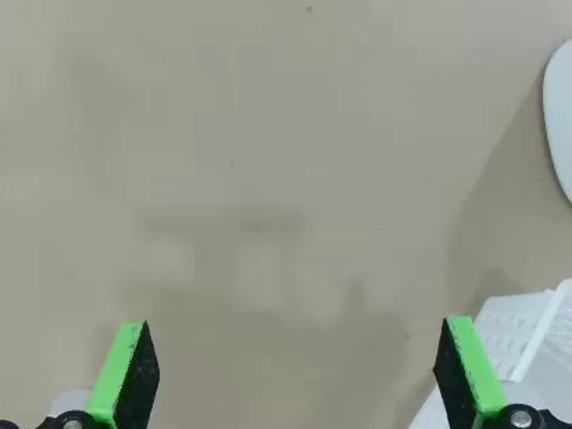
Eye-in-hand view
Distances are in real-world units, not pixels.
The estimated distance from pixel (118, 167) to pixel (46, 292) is 7 cm.
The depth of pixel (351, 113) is 26 cm.
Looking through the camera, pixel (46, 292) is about 23 cm away.
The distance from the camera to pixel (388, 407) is 25 cm.
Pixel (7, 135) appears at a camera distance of 23 cm.
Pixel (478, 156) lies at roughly 27 cm from the camera.
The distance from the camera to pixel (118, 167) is 24 cm.
